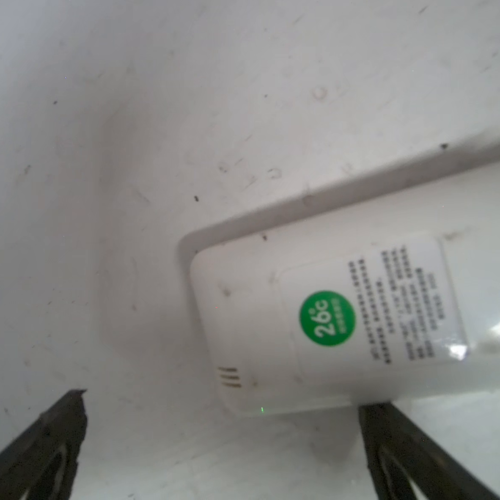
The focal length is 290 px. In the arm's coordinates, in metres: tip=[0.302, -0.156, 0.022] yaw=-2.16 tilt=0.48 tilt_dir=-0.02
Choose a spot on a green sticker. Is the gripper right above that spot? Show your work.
Green sticker: at (326, 310)
Going straight down, the gripper lands at: (216, 404)
Offset right in the picture ≈ 0.033 m
Offset up in the picture ≈ 0.034 m
Picture right, in the arm's axes = (cos(yaw), sin(yaw)) = (cos(-2.16), sin(-2.16)) = (-0.556, -0.831)
Picture up, in the arm's axes = (-sin(yaw), cos(yaw)) = (0.831, -0.556)
Move = offset right × picture right + offset up × picture up = 0.033 × (-0.556, -0.831) + 0.034 × (0.831, -0.556) = (0.010, -0.046) m
New position = tip + move = (0.302, -0.156) + (0.010, -0.046) = (0.312, -0.202) m
Distance to move = √(0.010² + (-0.046)²) = 0.047 m
Lined up (within 0.02 m)? 0.047 ≥ 0.02, so no
